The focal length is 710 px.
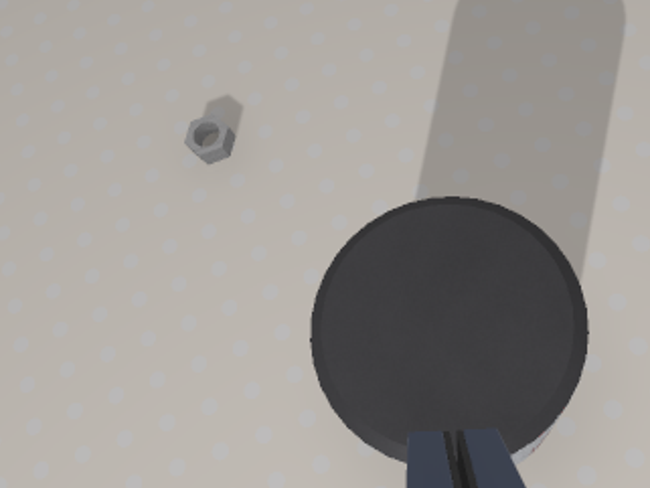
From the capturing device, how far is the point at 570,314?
6.82 inches

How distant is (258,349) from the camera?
1.012ft

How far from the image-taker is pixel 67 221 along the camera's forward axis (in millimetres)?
354

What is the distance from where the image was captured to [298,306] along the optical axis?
31.0cm

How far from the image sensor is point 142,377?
0.317 metres

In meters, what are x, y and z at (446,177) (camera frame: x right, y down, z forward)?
(0.055, -0.030, 0.313)

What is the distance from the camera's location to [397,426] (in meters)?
0.175

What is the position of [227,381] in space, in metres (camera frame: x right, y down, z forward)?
(-0.041, 0.059, 0.307)

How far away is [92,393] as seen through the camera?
12.62 inches

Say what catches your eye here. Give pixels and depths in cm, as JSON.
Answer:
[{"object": "nut", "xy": [207, 128], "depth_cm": 34.7}, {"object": "can", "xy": [450, 327], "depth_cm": 18.0}]

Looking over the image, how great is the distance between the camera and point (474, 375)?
6.86 inches
